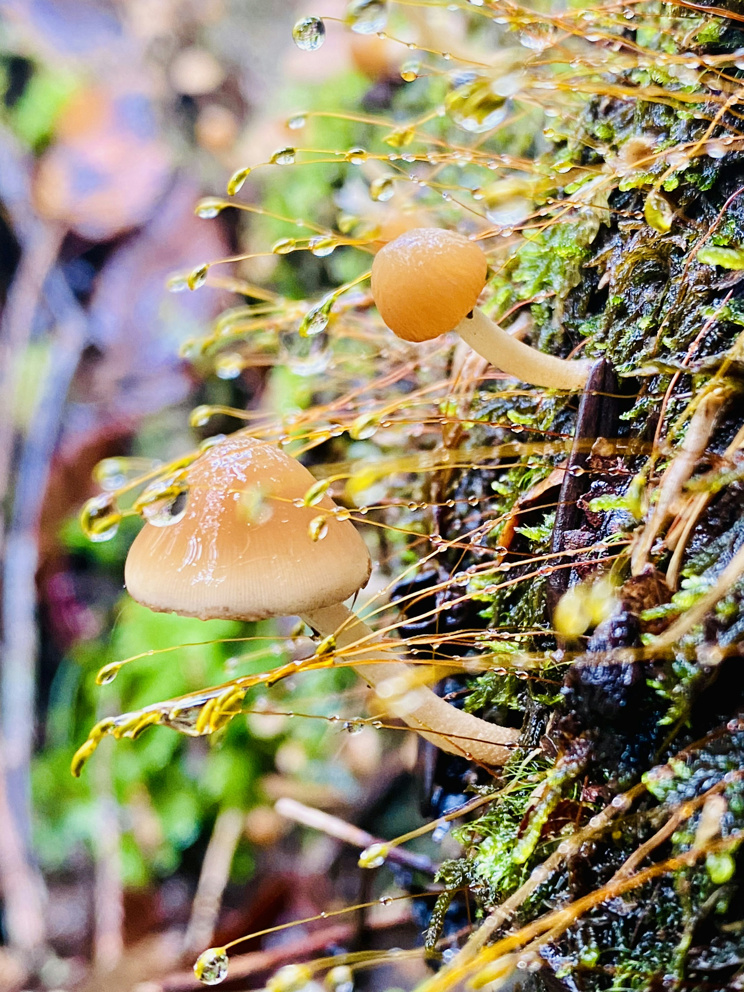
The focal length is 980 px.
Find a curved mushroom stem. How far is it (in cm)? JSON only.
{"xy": [424, 698], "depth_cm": 6.8}
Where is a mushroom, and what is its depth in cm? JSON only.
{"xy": [285, 577], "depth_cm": 6.3}
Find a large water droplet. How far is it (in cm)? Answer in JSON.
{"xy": [120, 471], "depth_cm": 7.0}
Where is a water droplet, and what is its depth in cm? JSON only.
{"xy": [476, 106], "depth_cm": 5.6}
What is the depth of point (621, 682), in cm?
5.7
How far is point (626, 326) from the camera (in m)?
0.072
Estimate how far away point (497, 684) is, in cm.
7.2
